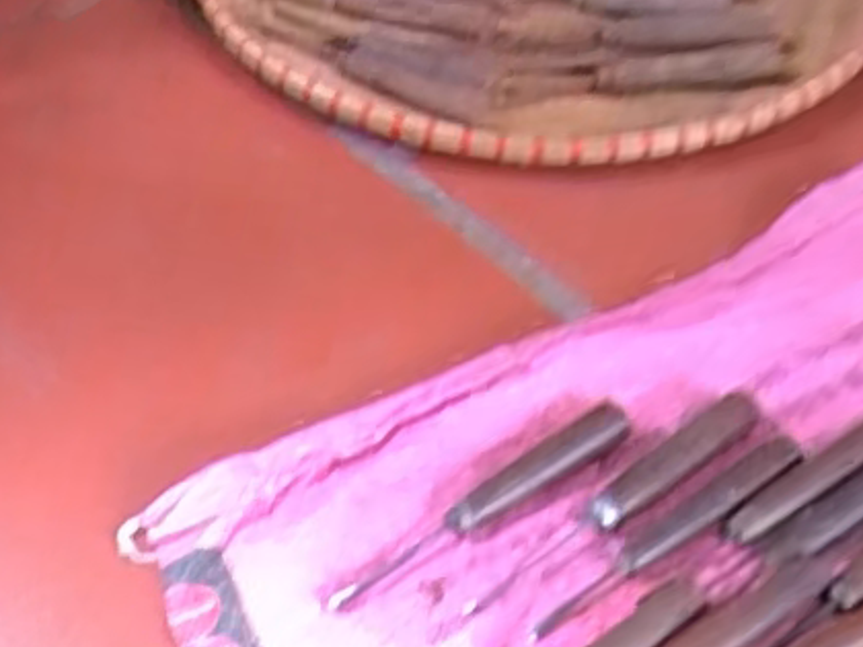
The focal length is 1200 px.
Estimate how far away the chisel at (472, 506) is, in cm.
57.9
